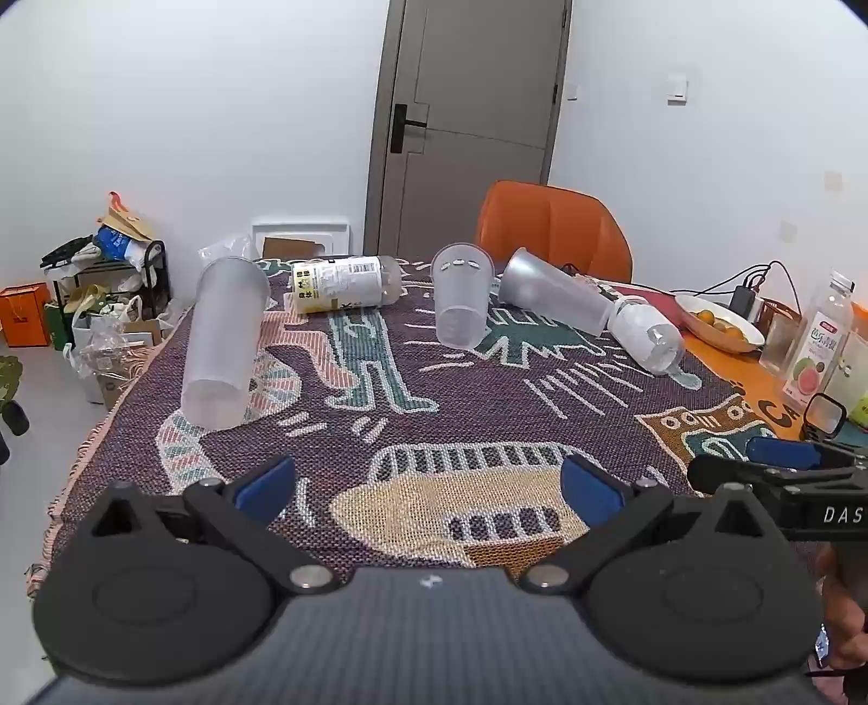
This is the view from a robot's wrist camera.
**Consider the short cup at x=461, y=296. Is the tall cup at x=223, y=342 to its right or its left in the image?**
left

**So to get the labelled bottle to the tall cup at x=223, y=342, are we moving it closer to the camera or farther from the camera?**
closer

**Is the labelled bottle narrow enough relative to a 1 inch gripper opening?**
Nope

